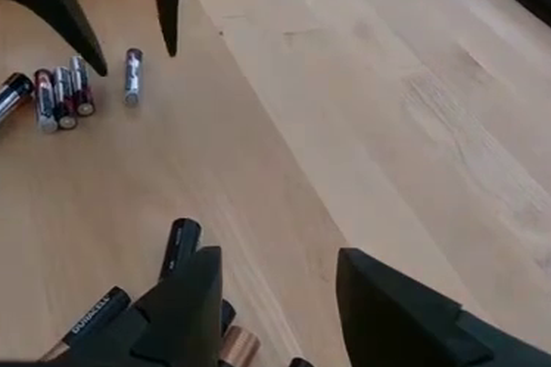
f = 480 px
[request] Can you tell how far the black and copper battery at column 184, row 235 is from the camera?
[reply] About 21.5cm.
